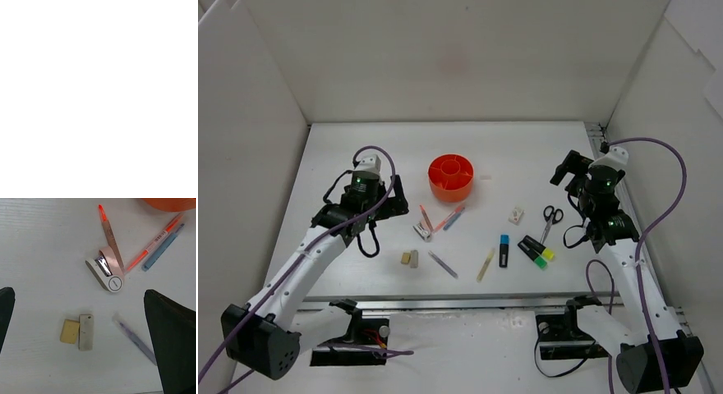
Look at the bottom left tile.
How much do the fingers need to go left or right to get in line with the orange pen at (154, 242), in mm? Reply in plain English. The left/right gap between the gripper fingers and the orange pen at (154, 242) measures 116 millimeters to the right.
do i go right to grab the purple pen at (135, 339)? Yes.
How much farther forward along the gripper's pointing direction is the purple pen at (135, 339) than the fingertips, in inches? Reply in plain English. The forward distance from the fingertips along the gripper's axis to the purple pen at (135, 339) is 1.9 inches.
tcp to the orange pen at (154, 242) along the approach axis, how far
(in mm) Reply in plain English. The along-axis distance from the fingertips to the orange pen at (154, 242) works out to 173 millimeters.
